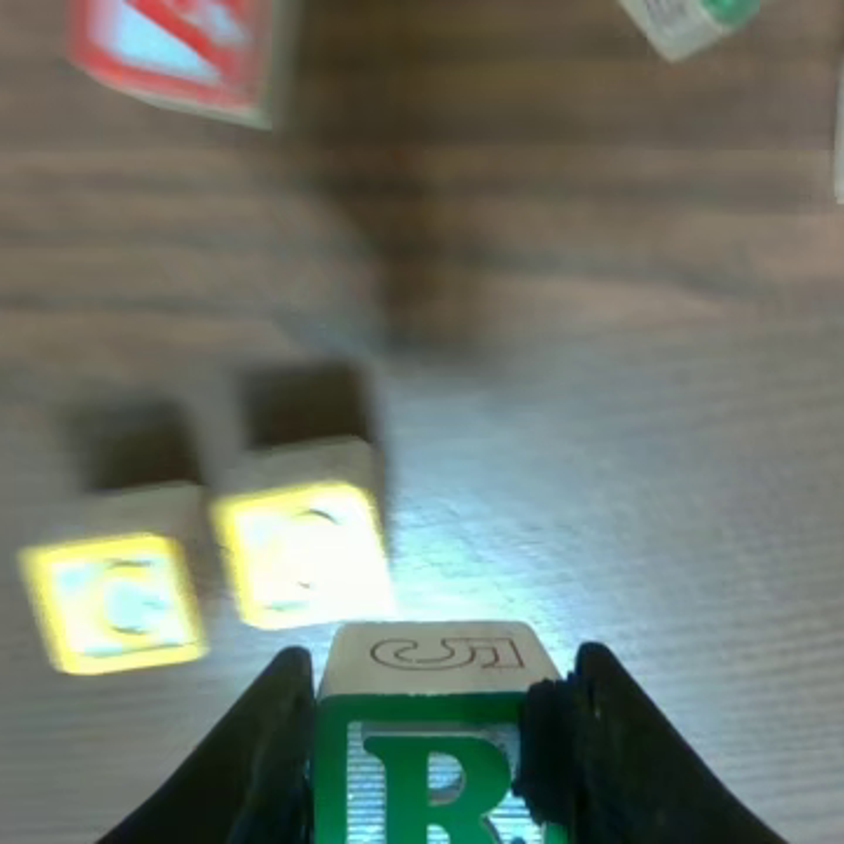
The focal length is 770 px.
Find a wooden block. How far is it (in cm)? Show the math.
Location: (298, 519)
Edges: (221, 543), (379, 525)
Size in pixels = √((379 − 221)² + (543 − 525)²) = 159 px
Physical size ≈ 3.3 cm
Distance from the camera = focal length × physical size / size in pixels = 770 × 3.3 / 159 = 16.0 cm
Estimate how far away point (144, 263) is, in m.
0.169
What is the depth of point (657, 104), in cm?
16.3
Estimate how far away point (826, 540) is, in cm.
19.1
